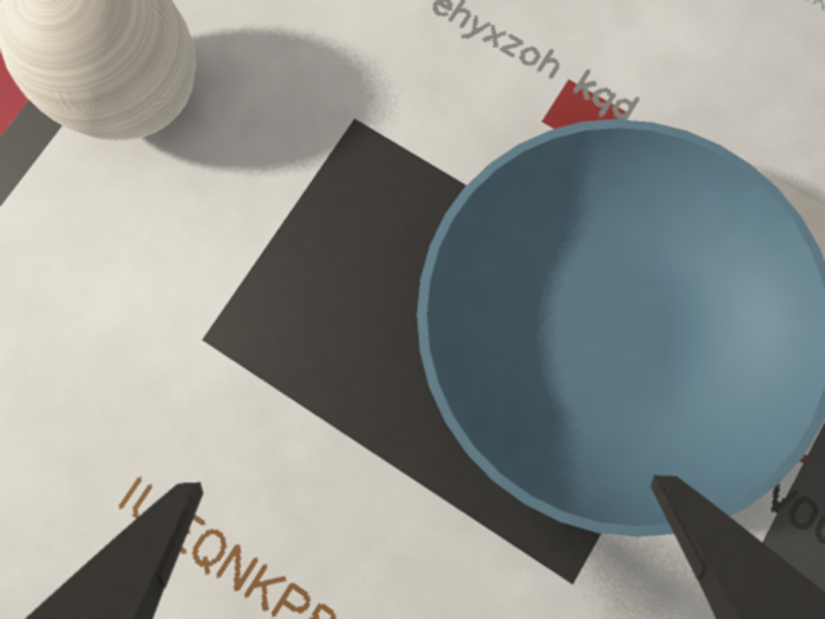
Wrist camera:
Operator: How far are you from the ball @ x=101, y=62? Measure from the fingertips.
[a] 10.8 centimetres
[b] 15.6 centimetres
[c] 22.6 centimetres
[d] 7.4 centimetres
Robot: b
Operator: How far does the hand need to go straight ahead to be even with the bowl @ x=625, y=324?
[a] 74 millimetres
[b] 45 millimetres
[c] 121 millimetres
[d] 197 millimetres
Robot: a
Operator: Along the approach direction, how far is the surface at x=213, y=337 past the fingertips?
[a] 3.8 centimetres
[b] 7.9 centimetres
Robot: b
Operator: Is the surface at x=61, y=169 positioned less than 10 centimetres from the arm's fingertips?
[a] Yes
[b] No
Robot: b
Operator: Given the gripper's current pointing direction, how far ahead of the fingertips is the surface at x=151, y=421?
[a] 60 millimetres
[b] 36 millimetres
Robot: a
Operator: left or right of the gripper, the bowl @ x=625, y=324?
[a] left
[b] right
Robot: b
